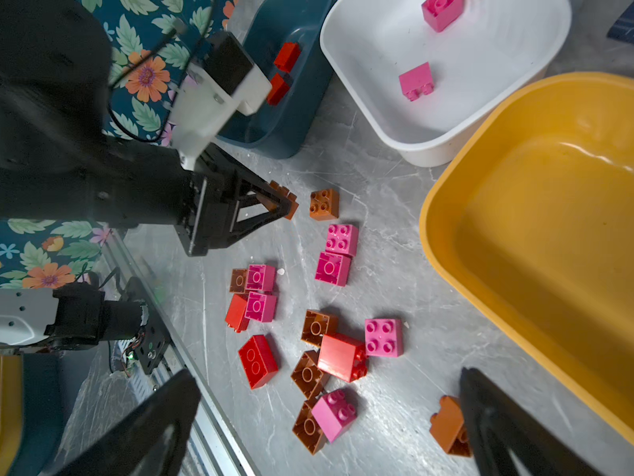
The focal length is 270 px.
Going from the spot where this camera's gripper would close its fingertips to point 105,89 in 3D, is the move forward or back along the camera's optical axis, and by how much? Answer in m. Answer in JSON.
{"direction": "forward", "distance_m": 0.036}

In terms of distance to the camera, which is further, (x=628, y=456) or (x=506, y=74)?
(x=506, y=74)

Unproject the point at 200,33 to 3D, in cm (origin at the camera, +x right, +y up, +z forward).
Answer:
(-28.3, 46.6, 64.0)

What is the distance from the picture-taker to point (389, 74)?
1.117 feet

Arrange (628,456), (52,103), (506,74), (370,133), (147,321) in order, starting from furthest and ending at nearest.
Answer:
(147,321), (370,133), (506,74), (628,456), (52,103)

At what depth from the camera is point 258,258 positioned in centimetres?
39.6

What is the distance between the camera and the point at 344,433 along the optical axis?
27.5cm

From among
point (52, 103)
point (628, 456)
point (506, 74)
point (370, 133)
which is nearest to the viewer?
point (52, 103)

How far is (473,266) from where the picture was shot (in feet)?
0.79

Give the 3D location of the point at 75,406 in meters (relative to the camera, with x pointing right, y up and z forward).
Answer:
(-0.522, -0.339, 0.585)

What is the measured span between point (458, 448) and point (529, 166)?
0.23 meters

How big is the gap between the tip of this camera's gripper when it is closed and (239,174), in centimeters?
16.3

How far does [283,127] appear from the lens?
34.4 cm

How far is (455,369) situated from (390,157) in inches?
8.47

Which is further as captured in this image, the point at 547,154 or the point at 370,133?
the point at 370,133

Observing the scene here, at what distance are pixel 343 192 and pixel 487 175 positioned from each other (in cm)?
15.7

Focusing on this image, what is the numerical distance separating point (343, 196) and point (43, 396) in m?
0.78

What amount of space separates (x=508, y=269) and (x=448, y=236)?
0.05m

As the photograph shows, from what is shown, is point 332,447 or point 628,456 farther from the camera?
point 332,447

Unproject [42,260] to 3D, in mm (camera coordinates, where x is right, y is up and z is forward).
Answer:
(-649, -48, 634)

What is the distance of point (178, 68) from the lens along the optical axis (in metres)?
0.64

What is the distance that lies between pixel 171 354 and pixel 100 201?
36.7cm

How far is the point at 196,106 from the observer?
0.610 feet

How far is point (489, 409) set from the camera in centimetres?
7.8

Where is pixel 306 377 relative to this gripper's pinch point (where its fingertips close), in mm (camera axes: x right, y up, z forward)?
(-16, -91, 195)

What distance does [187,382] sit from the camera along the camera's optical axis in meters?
0.09

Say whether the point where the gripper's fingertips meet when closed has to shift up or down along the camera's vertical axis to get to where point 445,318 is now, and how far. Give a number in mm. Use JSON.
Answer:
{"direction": "down", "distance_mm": 21}
